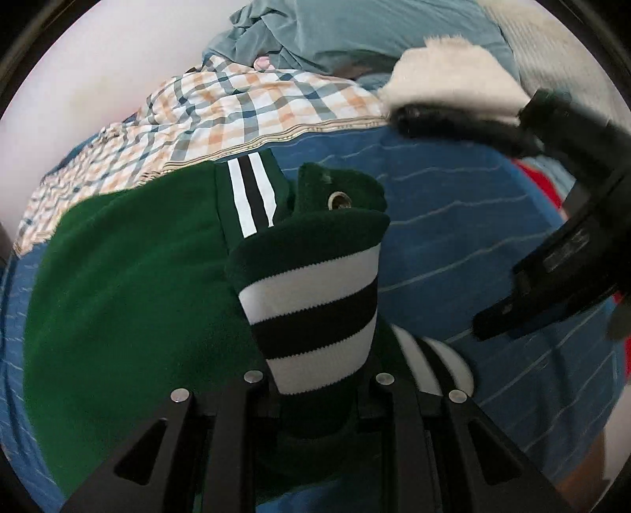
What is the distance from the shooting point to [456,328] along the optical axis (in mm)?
180

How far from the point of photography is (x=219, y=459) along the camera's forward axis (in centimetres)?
3.8

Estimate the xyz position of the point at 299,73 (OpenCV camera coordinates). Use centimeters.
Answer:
(-4.2, -48.9, 46.3)

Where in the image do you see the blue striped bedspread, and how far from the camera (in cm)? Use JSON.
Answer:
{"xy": [454, 221], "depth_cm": 24.1}

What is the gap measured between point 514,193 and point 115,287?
48.0cm

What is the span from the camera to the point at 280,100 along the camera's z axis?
1.392 feet

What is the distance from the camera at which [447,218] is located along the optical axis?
0.805ft

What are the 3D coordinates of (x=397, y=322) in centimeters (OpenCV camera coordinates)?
(6.7, 4.5, 19.0)

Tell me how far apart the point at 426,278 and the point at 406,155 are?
0.203 meters

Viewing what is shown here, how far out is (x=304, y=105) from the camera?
0.408 m

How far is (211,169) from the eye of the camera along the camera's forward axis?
0.235m

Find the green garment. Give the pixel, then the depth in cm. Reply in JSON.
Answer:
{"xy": [129, 300], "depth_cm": 14.2}

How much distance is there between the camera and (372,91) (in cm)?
43.6

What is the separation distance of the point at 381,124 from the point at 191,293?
0.391 m

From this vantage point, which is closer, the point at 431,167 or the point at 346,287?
the point at 346,287

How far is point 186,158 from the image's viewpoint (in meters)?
0.353

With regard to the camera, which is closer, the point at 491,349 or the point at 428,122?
the point at 491,349

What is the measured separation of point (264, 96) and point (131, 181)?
352 mm

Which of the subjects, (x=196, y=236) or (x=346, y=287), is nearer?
(x=346, y=287)
